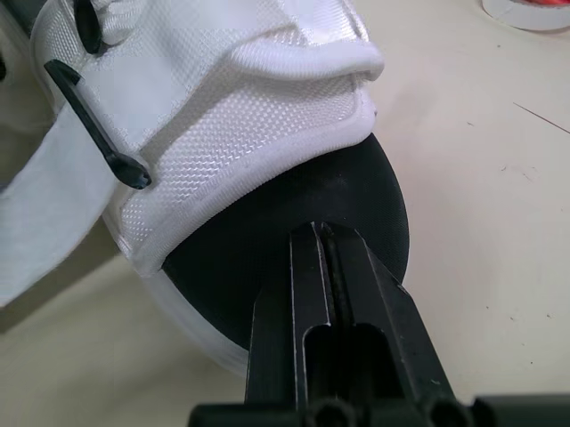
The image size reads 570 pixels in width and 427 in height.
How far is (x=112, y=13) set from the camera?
0.267 feet

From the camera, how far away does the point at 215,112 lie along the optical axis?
0.260 feet

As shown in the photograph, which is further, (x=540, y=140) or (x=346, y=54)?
(x=540, y=140)

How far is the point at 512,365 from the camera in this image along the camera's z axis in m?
0.104

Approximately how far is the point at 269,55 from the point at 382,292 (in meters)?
0.053

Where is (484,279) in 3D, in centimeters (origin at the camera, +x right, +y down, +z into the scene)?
(6.7, 2.2, 11.7)

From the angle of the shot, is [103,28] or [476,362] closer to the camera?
[103,28]

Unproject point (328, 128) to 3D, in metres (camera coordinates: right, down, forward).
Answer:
(0.010, -0.021, 0.086)

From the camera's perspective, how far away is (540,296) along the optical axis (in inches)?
4.54

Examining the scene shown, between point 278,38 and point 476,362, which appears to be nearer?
point 278,38

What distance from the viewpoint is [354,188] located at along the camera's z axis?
0.354 feet

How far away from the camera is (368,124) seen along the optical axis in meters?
0.096

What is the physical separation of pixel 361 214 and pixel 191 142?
0.053 meters

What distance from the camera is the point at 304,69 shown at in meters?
0.080

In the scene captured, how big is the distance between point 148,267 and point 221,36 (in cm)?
6.0

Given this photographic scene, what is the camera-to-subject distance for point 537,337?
10.8 cm

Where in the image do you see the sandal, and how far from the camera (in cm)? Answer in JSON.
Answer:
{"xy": [266, 115], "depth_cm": 7.9}

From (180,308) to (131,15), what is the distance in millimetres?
77
